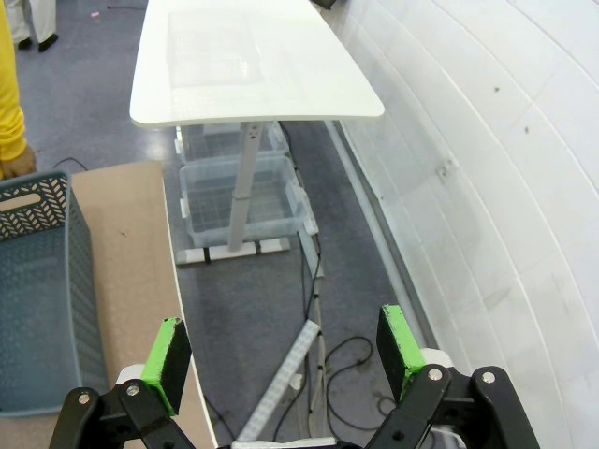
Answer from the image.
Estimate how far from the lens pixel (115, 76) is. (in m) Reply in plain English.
That's 1.88 meters.

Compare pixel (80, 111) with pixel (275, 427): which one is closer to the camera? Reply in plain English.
That would be pixel (275, 427).

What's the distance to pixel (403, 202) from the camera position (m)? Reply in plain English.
Pixel (403, 202) sits about 1.52 meters away.

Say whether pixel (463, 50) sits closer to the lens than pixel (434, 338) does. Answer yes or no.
yes

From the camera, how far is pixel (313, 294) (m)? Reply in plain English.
Its depth is about 1.44 meters.

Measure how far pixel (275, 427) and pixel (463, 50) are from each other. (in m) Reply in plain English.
About 1.55 meters, straight-line.

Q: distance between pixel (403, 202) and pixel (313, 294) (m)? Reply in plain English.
I get 0.59 meters.

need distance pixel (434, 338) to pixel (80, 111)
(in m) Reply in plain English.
Approximately 2.30 meters.

